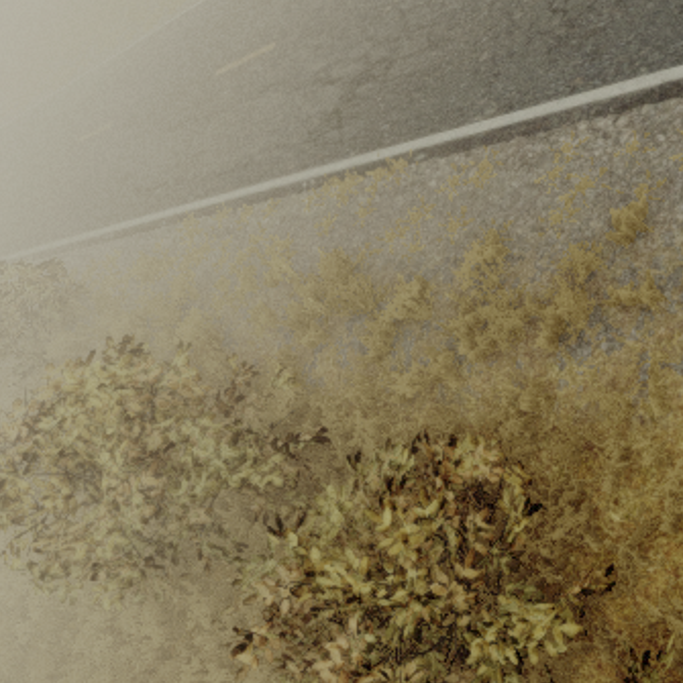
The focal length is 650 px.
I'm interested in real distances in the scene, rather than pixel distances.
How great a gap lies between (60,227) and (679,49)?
1707 centimetres

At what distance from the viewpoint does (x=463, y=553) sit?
629cm

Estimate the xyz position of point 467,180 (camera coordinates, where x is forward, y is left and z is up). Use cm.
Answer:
(877, -178, 223)

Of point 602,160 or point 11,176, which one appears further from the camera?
point 11,176

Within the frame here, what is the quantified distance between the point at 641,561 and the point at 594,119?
513 centimetres

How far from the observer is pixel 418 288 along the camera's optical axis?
7944 mm

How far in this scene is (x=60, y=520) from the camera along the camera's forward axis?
8097mm

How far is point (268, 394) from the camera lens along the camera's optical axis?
33.0 feet

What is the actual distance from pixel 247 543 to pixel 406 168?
18.8 feet

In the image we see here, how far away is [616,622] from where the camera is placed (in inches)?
219

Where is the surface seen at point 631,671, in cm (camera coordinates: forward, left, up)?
(475, -224, -254)

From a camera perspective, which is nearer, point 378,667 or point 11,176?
point 378,667

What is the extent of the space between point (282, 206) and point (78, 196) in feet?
31.7

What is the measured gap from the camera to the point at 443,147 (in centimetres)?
923

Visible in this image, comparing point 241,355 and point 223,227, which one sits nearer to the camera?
point 241,355

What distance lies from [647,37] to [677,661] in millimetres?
6646

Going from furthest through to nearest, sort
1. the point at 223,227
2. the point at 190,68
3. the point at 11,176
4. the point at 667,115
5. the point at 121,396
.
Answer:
the point at 11,176 > the point at 190,68 > the point at 223,227 > the point at 121,396 > the point at 667,115

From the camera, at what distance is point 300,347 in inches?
397

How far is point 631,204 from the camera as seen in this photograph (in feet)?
22.1

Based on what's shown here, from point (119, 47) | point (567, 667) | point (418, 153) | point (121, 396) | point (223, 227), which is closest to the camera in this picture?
point (567, 667)

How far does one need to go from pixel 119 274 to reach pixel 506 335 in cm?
1125

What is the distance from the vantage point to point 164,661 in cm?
974

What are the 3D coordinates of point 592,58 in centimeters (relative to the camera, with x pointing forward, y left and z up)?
(766, -315, 355)
